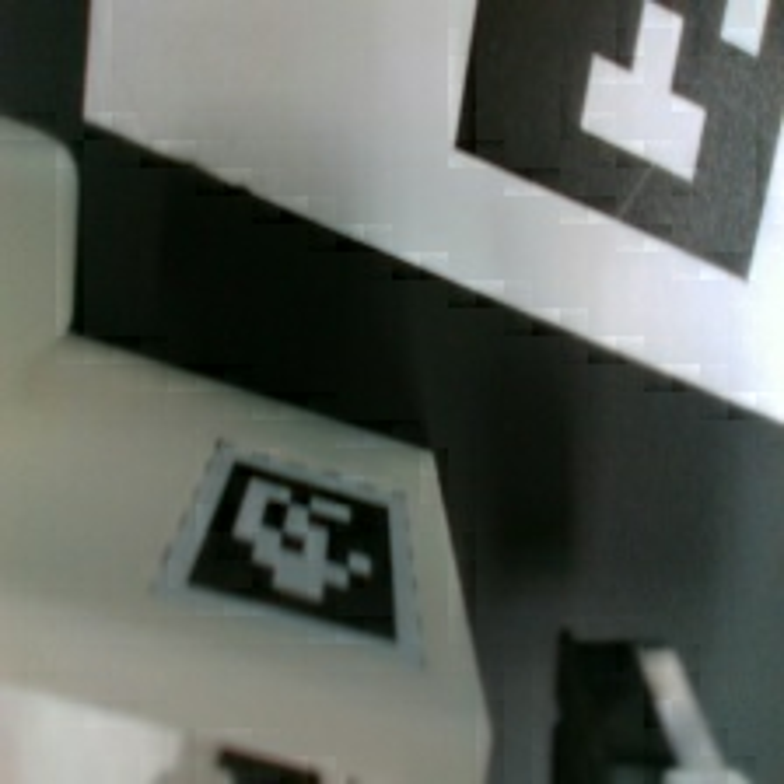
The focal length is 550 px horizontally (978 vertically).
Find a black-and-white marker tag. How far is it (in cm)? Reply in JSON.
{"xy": [264, 533], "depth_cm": 5.9}
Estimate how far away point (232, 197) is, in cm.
8.1
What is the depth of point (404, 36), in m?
0.08
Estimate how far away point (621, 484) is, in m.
0.09
